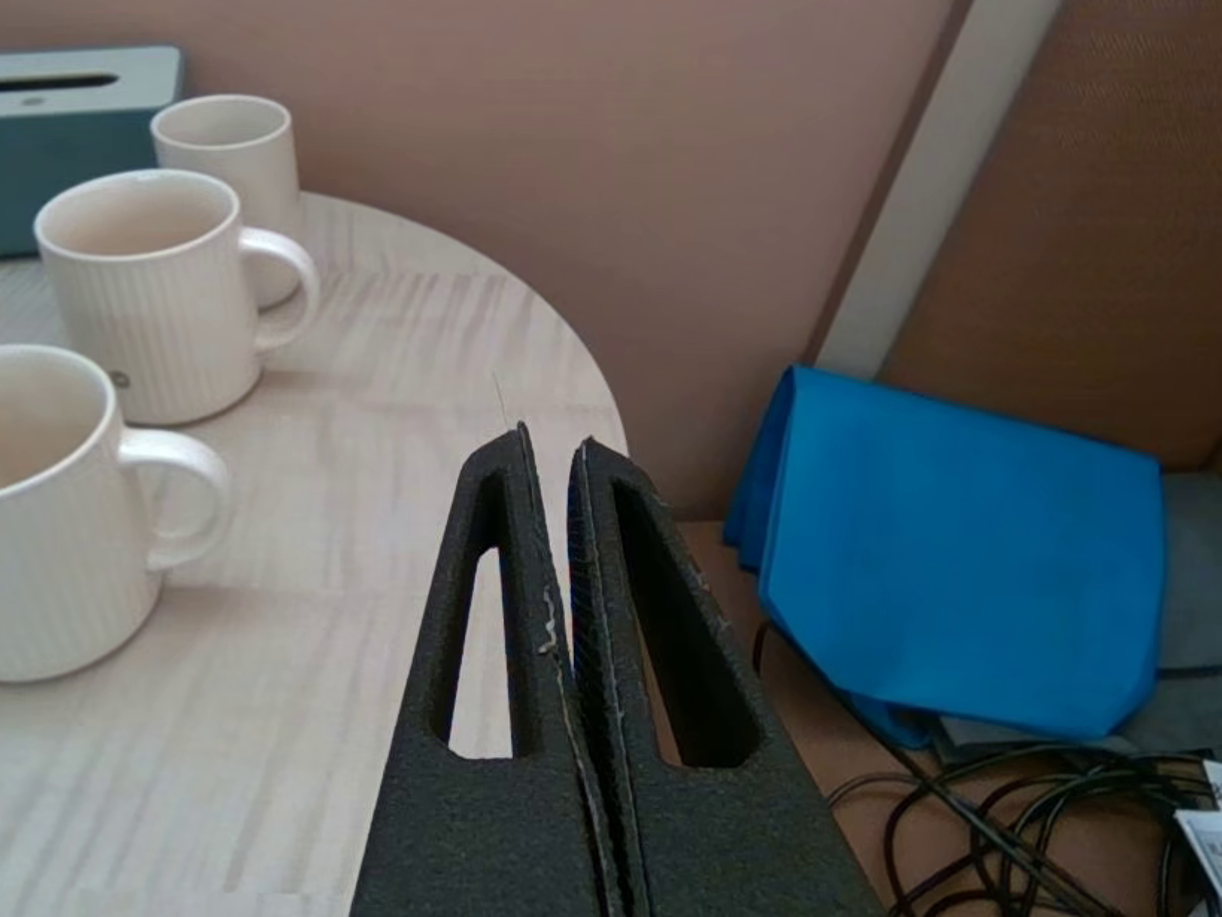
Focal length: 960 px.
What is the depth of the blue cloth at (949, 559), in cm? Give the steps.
True span ≈ 25.8 cm
Opposite edges: (904, 740), (987, 414)
Span in the image = sqrt((987 - 904)^2 + (740 - 414)^2) = 336 px
Depth = focal length * true span / span in the image = 960 * 25.8 / 336 = 73.7 cm
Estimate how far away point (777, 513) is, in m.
0.696
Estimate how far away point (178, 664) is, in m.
0.374
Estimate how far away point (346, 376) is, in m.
0.520
